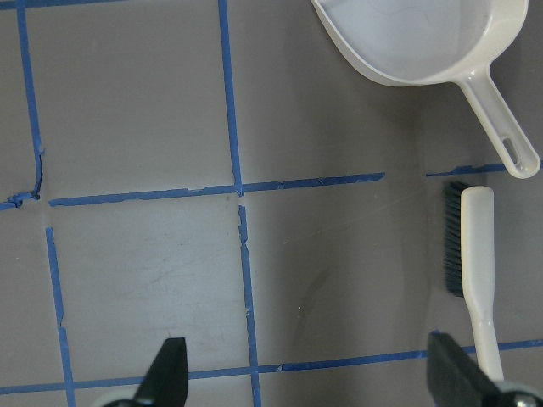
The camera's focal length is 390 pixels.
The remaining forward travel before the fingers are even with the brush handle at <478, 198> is 0.304 meters.
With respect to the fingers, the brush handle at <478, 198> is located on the right.
